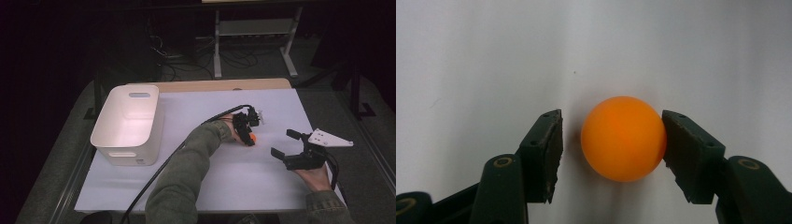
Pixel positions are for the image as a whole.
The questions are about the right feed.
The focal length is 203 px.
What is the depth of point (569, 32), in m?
0.126
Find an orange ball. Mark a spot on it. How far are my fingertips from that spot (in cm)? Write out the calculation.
Where the fingertips would meet: at (612, 123), depth ~ 11.2 cm
Orange ball: at (623, 138), depth ~ 8.7 cm
Forward = object depth - fingertip depth = 8.7 - 11.2 = -2.5 cm
Right of the fingertips ~ 0.2 cm
Down from the fingertips ~ 0.5 cm
Distance = sqrt(forward**2 + right**2 + down**2) = sqrt((-2.5)**2 + 0.2**2 + 0.5**2) = 2.6 cm
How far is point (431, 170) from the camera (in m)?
0.115
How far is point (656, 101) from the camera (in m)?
0.119
